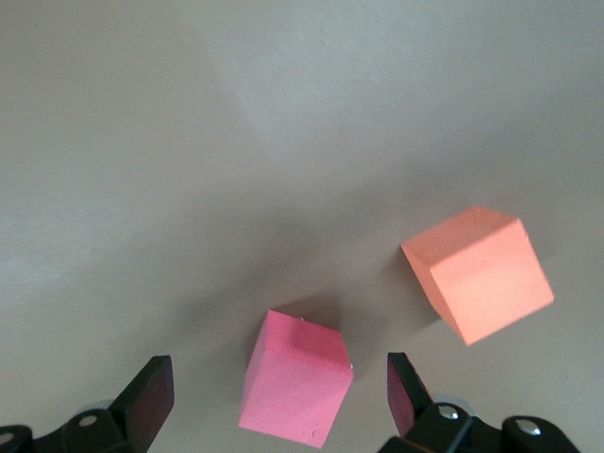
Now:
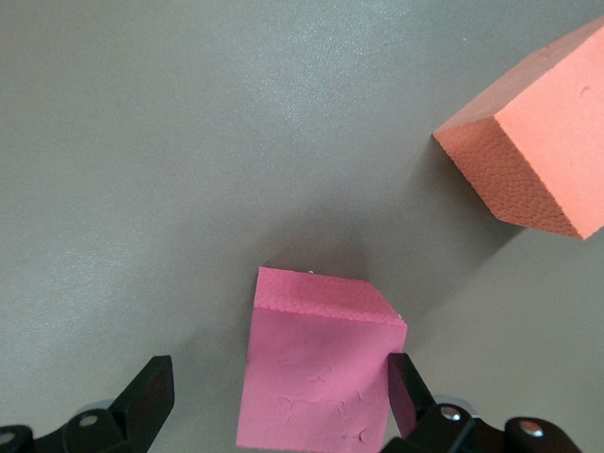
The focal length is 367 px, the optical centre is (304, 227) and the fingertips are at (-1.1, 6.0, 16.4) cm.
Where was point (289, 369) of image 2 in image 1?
[278, 387]
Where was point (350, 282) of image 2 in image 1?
[326, 331]
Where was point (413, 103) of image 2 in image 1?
[392, 222]
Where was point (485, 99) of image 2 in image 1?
[434, 239]
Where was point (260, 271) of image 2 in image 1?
[268, 313]
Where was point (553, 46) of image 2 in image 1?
[482, 214]
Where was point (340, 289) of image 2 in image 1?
[318, 337]
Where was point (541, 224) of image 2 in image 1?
[450, 325]
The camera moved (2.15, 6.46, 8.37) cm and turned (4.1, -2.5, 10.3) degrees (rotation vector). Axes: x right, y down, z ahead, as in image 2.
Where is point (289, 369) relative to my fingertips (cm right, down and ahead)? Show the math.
In image 1: (278, 387)
Lens distortion: small
Corrected for the turn = (278, 387) rotated by (-4.1, 2.5, -10.3) degrees = (326, 420)
Disparity in y = 420 - 369 = 51 px
Pixels from centre = 420 - 227 = 193 px
Depth = (focal length × move down - pixels from centre × move ahead) / disparity = (367 × 6.46 - 193 × 8.37) / 51 = (2370.82 - 1615.41) / 51 = 755.41 / 51 = 14.8 cm
Right of the camera = (x - centre x) × depth / focal length = (289 - 304) × 14.8 / 367 = -0.6 cm
Down from the camera = (y - centre y) × depth / focal length = (369 - 227) × 14.8 / 367 = 5.7 cm
Offset = (right, down, depth) - fingertips = (-0.6, 5.7, 14.8) - (-1.1, 6.0, 16.4) = (0.5, -0.3, -1.6) cm
Would closing now pinch that exact spot? yes
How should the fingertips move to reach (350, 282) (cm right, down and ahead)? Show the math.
In image 1: (326, 331)
Lens distortion: small
Corrected for the turn = (326, 331) rotated by (-4.1, 2.5, -10.3) degrees = (364, 353)
Disparity in y = 353 - 282 = 71 px
Pixels from centre = 353 - 227 = 126 px
Depth = (focal length × move down - pixels from centre × move ahead) / disparity = (367 × 6.46 - 126 × 8.37) / 71 = (2370.82 - 1054.62) / 71 = 1316.2 / 71 = 18.5 cm
Right of the camera = (x - centre x) × depth / focal length = (350 - 304) × 18.5 / 367 = 2.3 cm
Down from the camera = (y - centre y) × depth / focal length = (282 - 227) × 18.5 / 367 = 2.8 cm
Offset = (right, down, depth) - fingertips = (2.3, 2.8, 18.5) - (-1.1, 6.0, 16.4) = (3.4, -3.2, 2.1) cm
Would closing now pinch that exact spot? no
